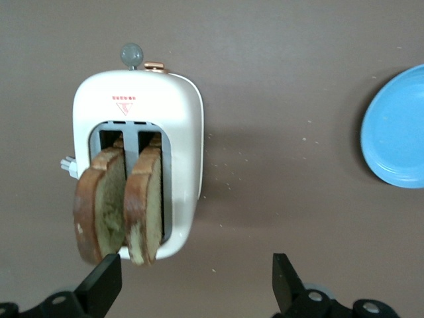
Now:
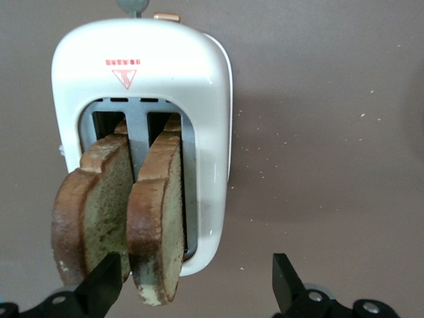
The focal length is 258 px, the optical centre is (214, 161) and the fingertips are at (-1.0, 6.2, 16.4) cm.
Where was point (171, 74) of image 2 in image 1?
[156, 106]
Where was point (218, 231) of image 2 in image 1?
[188, 224]
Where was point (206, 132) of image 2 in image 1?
[179, 145]
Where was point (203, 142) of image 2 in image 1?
[177, 153]
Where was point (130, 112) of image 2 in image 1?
[126, 131]
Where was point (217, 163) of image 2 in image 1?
[187, 169]
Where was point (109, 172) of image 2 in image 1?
[111, 170]
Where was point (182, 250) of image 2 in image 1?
[160, 234]
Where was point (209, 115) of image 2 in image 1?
[181, 134]
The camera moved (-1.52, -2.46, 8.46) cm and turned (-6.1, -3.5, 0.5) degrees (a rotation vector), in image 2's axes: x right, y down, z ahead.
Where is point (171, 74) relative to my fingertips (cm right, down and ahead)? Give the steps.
Same point in image 1: (156, 106)
Lens distortion: small
Corrected for the turn = (156, 106) rotated by (6.1, 3.5, -0.5) degrees = (170, 78)
Parallax in y = 78 - 74 = 4 px, too small to triangulate
Estimated depth ≈ 17.0 cm
Right of the camera = (x - centre x) * depth / focal length = (171 - 214) * 17.0 / 258 = -2.8 cm
Down from the camera = (y - centre y) * depth / focal length = (74 - 161) * 17.0 / 258 = -5.7 cm
From the fingertips = (right, down, depth) - fingertips = (-2.8, -5.7, 17.0) - (-1.0, 6.2, 16.4) = (-1.8, -11.9, 0.6) cm
Between the fingers? no
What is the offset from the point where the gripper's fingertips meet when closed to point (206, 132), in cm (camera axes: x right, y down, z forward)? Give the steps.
Same point in image 1: (179, 145)
Lens distortion: small
Corrected for the turn = (179, 145) rotated by (6.1, 3.5, -0.5) degrees = (194, 118)
Parallax in y = 118 - 132 = -14 px
Pixels from centre = 118 - 161 = -43 px
Depth = (focal length * move down - pixels from centre * move ahead) / parallax = (258 * (-2.46) - (-43) * 8.46) / (-14) = (-634.68 - (-363.78)) / (-14) = -270.9 / (-14) = 19.3 cm
Right of the camera = (x - centre x) * depth / focal length = (206 - 214) * 19.3 / 258 = -0.6 cm
Down from the camera = (y - centre y) * depth / focal length = (132 - 161) * 19.3 / 258 = -2.2 cm
From the fingertips = (right, down, depth) - fingertips = (-0.6, -2.2, 19.3) - (-1.0, 6.2, 16.4) = (0.4, -8.4, 2.9) cm
Between the fingers? no
